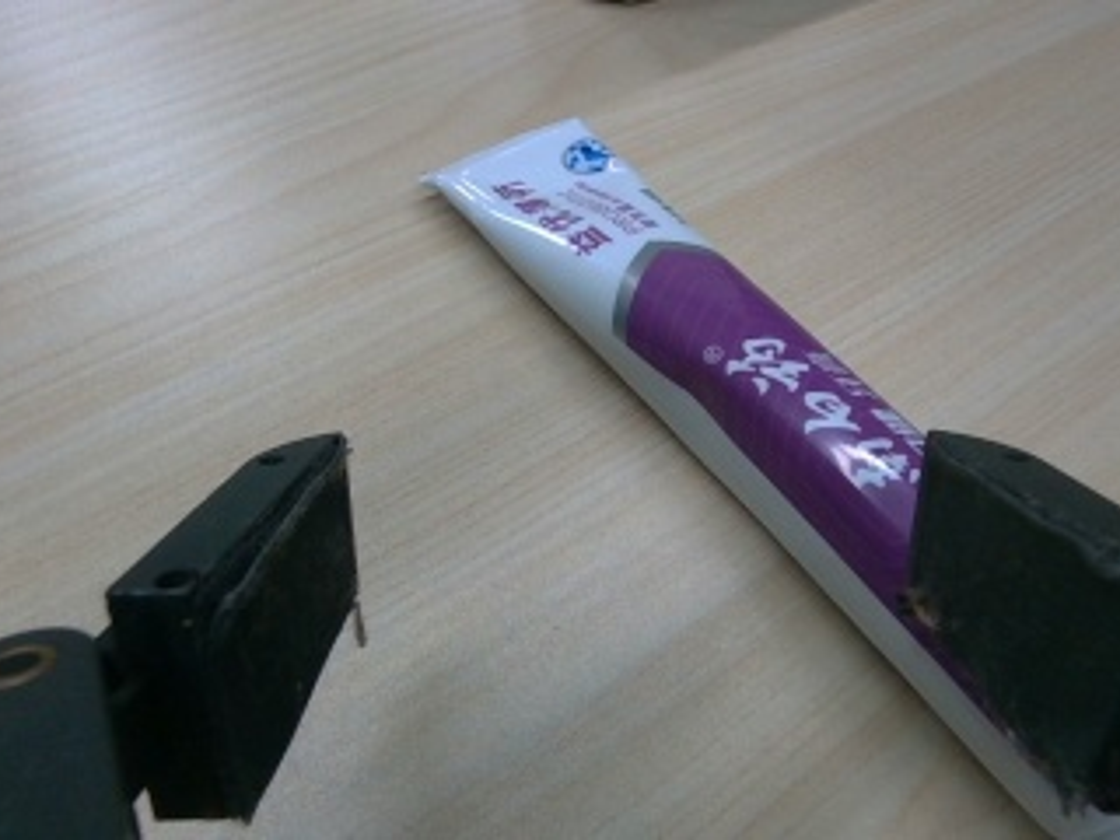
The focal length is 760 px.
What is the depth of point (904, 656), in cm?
11.7
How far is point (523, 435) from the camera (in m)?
0.151
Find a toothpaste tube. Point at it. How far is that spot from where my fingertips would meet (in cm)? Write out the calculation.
Where the fingertips would meet: pixel (638, 470), depth ≈ 11.4 cm
Toothpaste tube: pixel (757, 393), depth ≈ 12.8 cm
Forward = object depth - fingertip depth = 12.8 - 11.4 = 1.4 cm
Right of the fingertips ≈ 2.1 cm
Down from the fingertips ≈ -1.2 cm
Distance = √(forward² + right² + down²) = √(1.4² + 2.1² + (-1.2)²) = 2.8 cm
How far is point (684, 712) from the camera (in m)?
0.122
